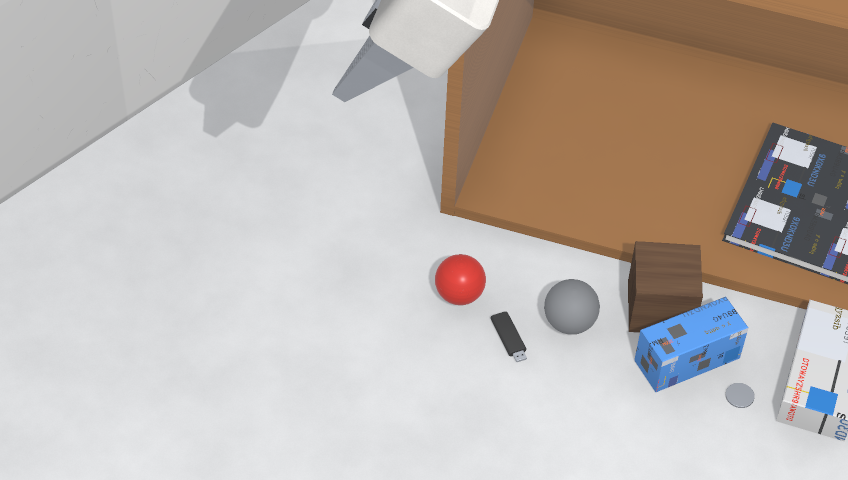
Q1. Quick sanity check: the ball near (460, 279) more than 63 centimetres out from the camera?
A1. yes

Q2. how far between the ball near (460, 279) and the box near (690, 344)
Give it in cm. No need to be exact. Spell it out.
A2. seventeen centimetres

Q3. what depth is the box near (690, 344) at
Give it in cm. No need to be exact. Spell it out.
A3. one hundred twenty-six centimetres

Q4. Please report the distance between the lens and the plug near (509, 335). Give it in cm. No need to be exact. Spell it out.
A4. one hundred thirty centimetres

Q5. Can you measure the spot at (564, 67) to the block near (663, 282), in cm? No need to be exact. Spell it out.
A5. twenty-five centimetres

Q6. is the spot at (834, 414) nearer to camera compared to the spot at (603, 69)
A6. yes

